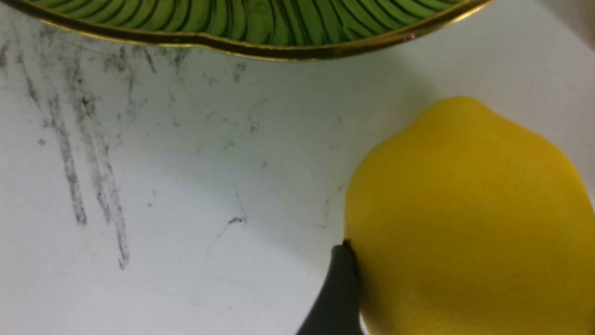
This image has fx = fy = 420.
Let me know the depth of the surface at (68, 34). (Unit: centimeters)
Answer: 14.4
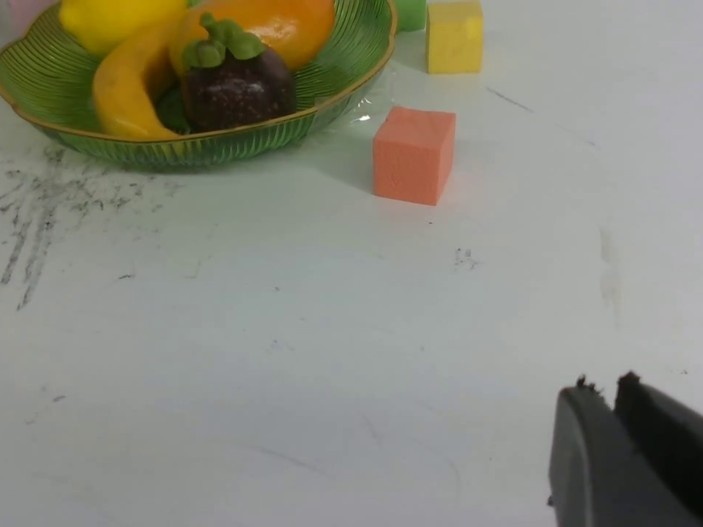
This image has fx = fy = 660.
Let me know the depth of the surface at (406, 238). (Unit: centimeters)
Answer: 32.9
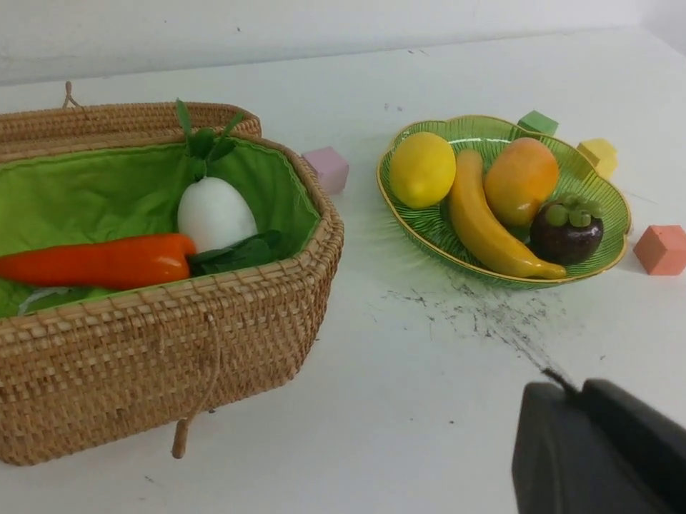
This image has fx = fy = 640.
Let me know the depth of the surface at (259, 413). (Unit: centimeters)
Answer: 46.0
